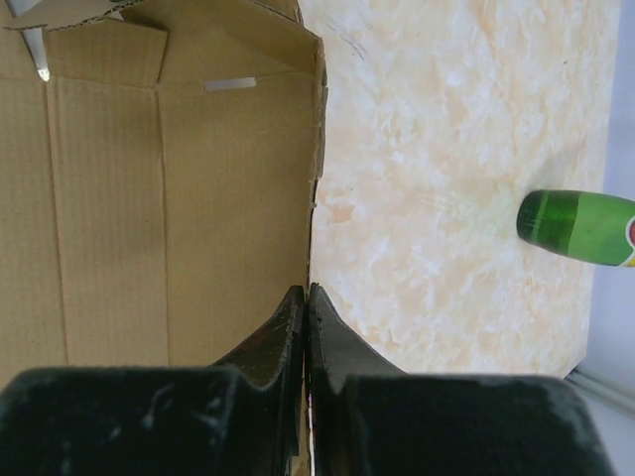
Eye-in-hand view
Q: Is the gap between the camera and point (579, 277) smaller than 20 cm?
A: no
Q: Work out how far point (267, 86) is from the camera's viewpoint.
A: about 18.0 cm
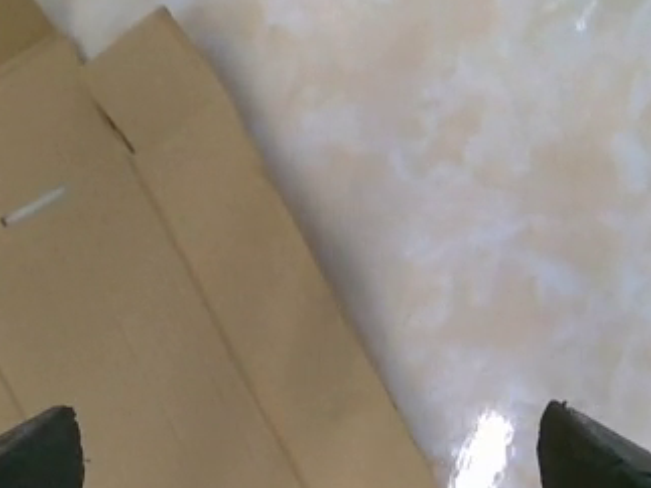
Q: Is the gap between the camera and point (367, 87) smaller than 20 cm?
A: no
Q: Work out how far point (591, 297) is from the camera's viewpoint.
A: about 32.1 cm
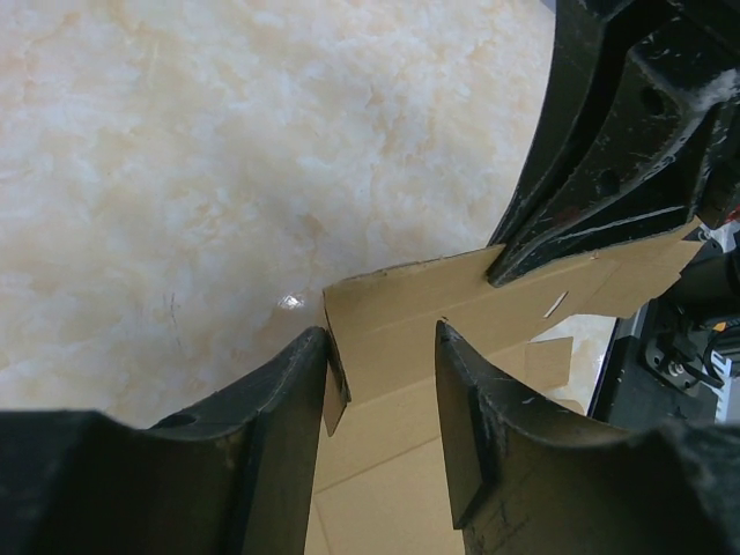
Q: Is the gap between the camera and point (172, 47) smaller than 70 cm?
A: yes
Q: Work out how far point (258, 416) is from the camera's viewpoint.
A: about 7.5 cm
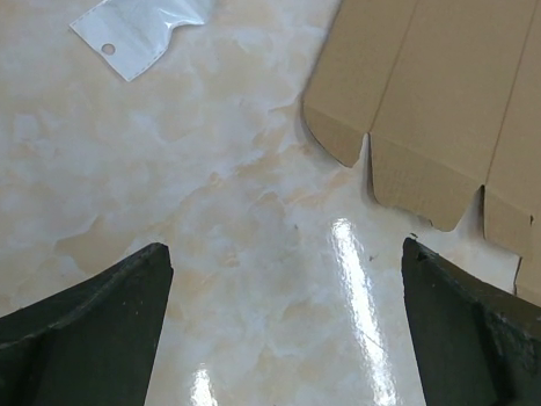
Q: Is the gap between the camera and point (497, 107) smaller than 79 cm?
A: yes
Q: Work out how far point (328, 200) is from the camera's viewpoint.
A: about 29.4 cm
